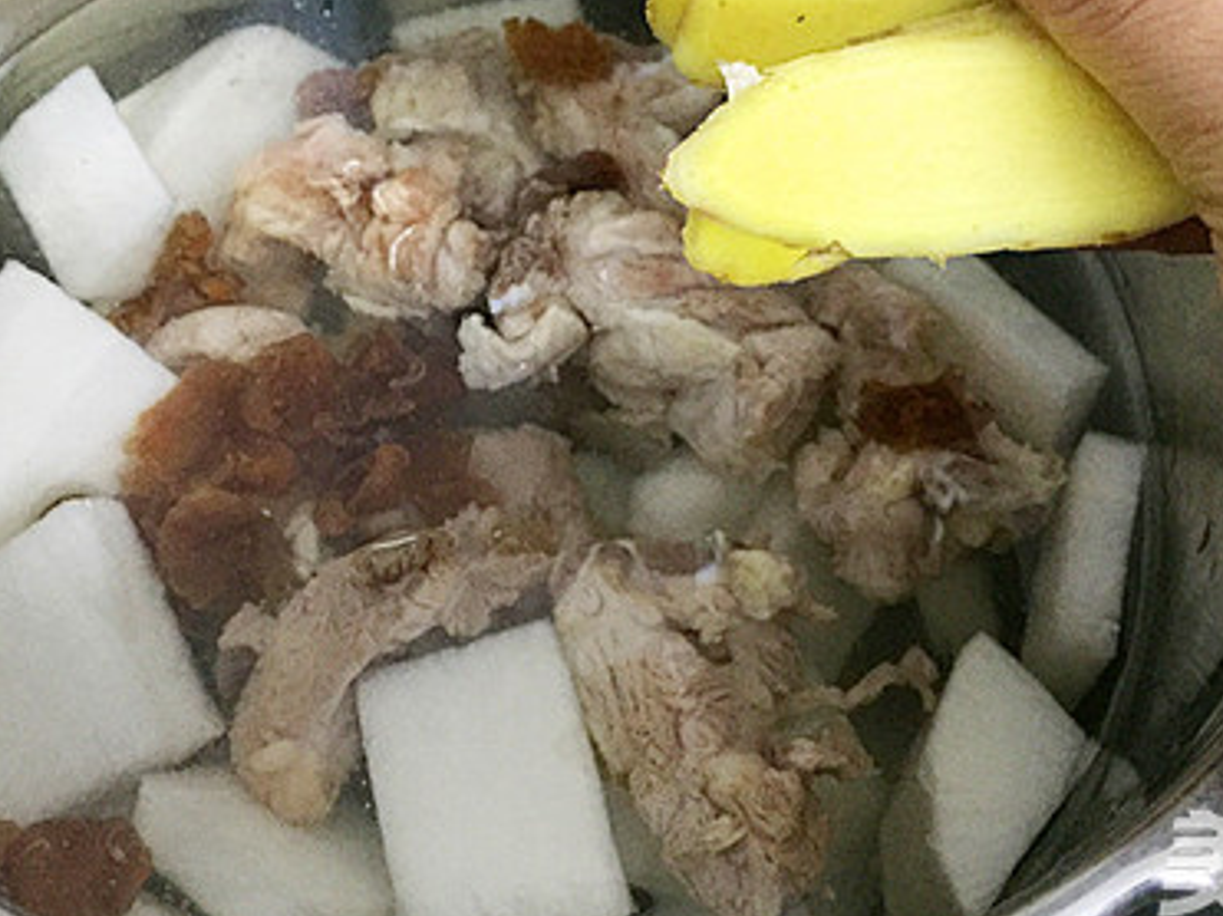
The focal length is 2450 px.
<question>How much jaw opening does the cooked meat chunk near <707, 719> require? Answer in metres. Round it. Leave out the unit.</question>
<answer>0.03</answer>
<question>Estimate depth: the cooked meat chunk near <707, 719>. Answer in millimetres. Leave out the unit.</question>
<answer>369</answer>
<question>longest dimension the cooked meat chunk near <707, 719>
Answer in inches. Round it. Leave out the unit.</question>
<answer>2</answer>
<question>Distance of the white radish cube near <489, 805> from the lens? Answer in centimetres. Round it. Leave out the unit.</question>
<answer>36</answer>
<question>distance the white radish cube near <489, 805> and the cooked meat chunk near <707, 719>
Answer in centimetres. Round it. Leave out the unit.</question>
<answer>4</answer>
